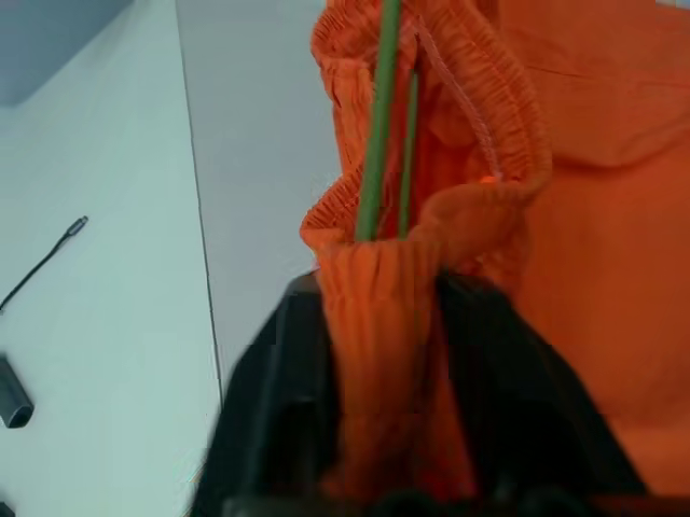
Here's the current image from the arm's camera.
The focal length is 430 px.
Question: What's the additional depth of the point at [73, 240] compared with the point at [337, 385]? I need it in cm.
Answer: 41.9

Question: Which is nearer to us in this shot, the point at [497, 112] or the point at [337, 325]?
Answer: point at [337, 325]

Question: Along the viewing direction, how far away is the point at [433, 237]? I need it in cm.
Answer: 7.7

Question: Is the gap between the camera and the point at [333, 47] smaller than 10 centimeters? True or false?
Answer: false

Question: Determine whether the point at [423, 42] is positioned at a distance of less than 30 centimeters from the camera. True or false?
Answer: true

